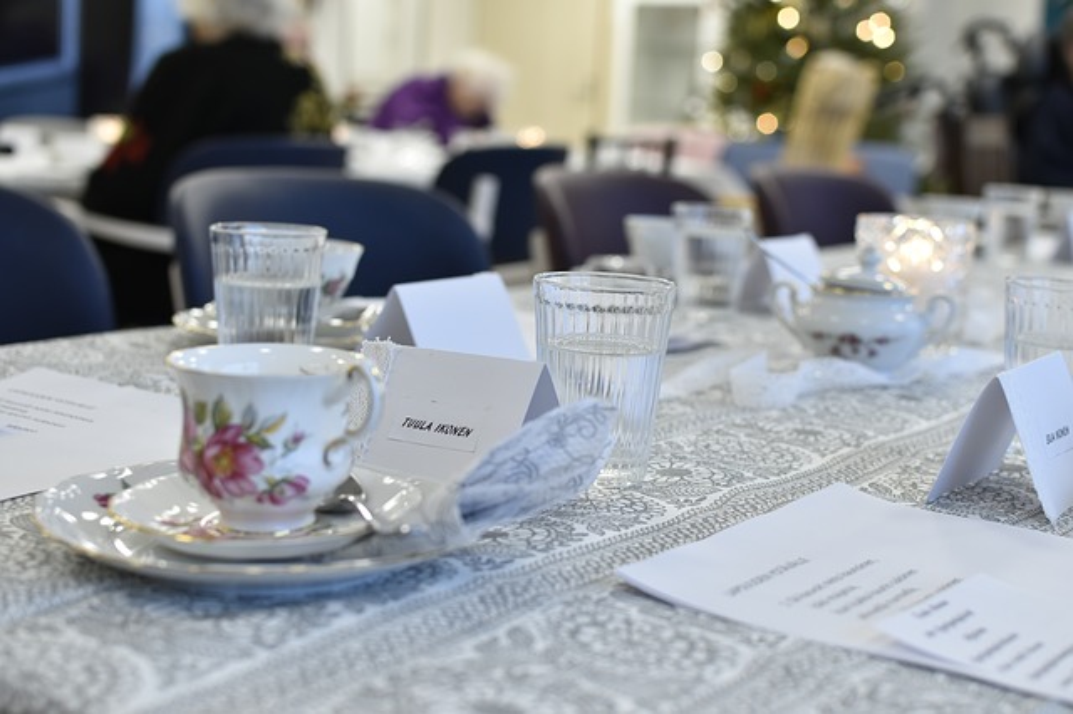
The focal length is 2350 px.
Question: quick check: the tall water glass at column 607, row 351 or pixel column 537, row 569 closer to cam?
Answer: Pixel column 537, row 569

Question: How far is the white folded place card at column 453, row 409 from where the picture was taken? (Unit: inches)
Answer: Approximately 44.2 inches

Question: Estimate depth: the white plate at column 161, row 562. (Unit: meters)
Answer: Approximately 0.937 meters

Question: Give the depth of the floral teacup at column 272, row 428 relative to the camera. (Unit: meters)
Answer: Approximately 0.960 meters

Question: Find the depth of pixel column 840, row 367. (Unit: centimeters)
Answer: Approximately 145.3 centimeters

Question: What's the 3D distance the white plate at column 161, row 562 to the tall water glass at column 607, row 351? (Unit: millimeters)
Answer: Approximately 309 millimeters

